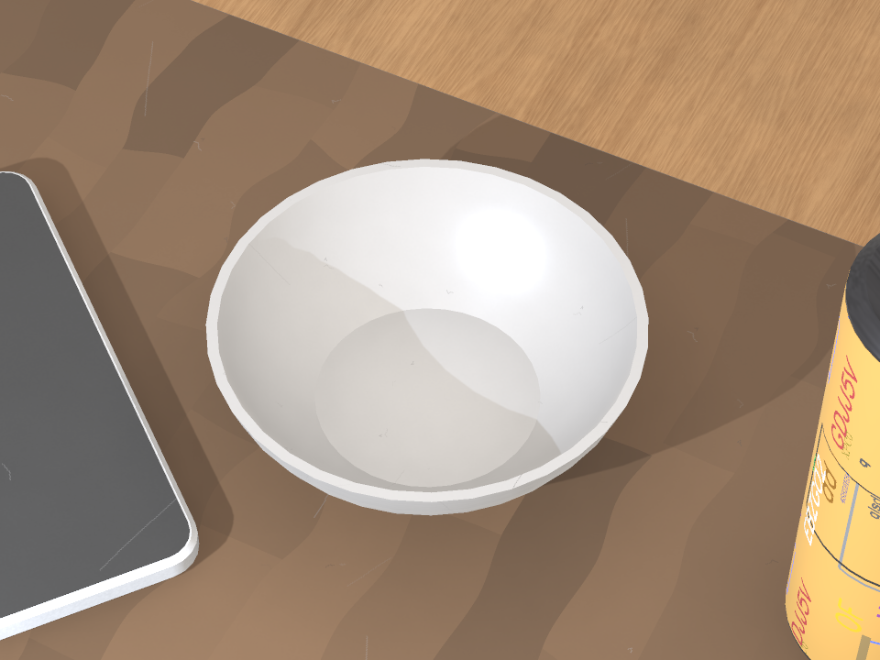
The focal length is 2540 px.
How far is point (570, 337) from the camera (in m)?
0.711
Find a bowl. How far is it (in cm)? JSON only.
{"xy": [427, 335], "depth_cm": 72.3}
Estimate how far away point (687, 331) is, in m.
0.729
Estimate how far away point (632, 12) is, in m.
2.048
